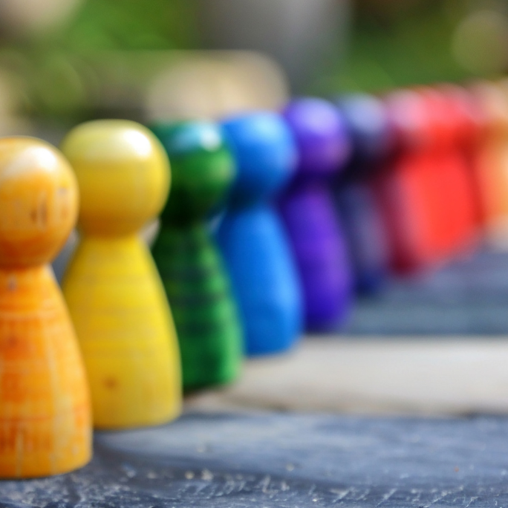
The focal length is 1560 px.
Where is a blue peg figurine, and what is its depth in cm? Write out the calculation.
Location: (261, 234)
Opposite edges: (254, 112), (267, 352)
Size in pixels = sqrt((267 - 254)**2 + (352 - 112)**2) = 240 px
Real size ~ 5.8 cm
Distance = focal length * real size / size in pixels = 1560 * 5.8 / 240 = 37.7 cm
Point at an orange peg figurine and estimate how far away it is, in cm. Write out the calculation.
Location: (23, 311)
Opposite edges: (12, 137), (34, 474)
Size in pixels = sqrt((34 - 12)**2 + (474 - 137)**2) = 338 px
Real size ~ 6.2 cm
Distance = focal length * real size / size in pixels = 1560 * 6.2 / 338 = 28.6 cm
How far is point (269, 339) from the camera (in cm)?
37.8
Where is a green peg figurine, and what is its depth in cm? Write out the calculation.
Location: (197, 254)
Opposite edges: (189, 121), (207, 385)
Size in pixels = sqrt((207 - 189)**2 + (385 - 121)**2) = 265 px
Real size ~ 5.8 cm
Distance = focal length * real size / size in pixels = 1560 * 5.8 / 265 = 34.1 cm
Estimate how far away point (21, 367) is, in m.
0.286
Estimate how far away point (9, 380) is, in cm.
28.6
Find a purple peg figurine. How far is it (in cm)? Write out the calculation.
Location: (318, 212)
Opposite edges: (312, 98), (325, 330)
Size in pixels = sqrt((325 - 312)**2 + (330 - 98)**2) = 232 px
Real size ~ 6.1 cm
Distance = focal length * real size / size in pixels = 1560 * 6.1 / 232 = 41.0 cm
